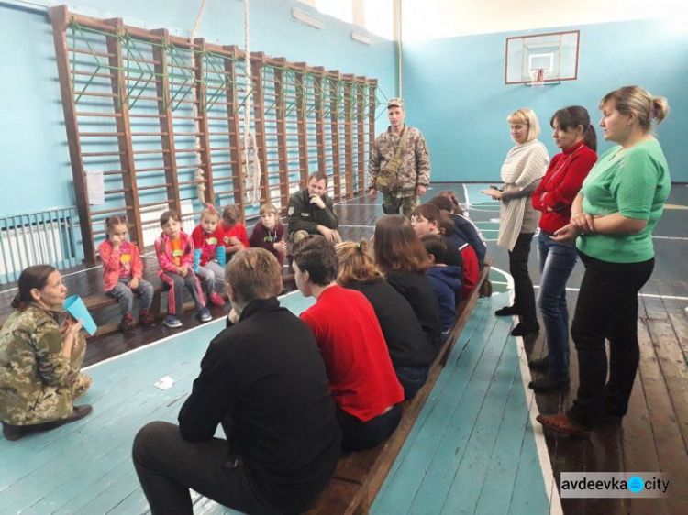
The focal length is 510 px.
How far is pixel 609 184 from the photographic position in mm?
1747

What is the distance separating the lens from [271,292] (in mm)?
1358

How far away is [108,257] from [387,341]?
92.4 inches

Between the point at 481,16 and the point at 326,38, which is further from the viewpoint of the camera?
the point at 481,16

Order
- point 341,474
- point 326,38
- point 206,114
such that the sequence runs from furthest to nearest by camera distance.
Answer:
point 326,38 > point 206,114 > point 341,474

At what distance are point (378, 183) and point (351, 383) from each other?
2.87 metres

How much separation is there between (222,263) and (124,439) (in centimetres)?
204

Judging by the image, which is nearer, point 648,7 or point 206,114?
point 206,114

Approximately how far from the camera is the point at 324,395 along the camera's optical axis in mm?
1311

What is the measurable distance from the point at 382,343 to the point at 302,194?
2.84 m

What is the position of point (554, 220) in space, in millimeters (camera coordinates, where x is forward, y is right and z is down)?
(2307, 954, -168)

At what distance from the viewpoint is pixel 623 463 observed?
1.91 metres

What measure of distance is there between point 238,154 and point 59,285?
4.81 meters

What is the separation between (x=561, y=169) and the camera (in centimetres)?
224

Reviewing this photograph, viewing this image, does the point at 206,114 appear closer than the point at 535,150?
No

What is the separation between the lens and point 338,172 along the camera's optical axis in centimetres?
948

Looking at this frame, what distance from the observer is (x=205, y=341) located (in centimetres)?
318

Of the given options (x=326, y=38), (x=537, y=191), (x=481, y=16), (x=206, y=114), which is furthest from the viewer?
(x=481, y=16)

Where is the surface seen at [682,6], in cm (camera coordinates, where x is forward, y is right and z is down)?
(983, 654, -484)

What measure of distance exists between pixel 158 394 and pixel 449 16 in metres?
11.4

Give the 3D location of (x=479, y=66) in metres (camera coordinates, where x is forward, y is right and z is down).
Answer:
(11.46, 3.05, -4.30)

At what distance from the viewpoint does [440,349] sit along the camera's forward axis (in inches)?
90.3

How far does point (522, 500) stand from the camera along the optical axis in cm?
175
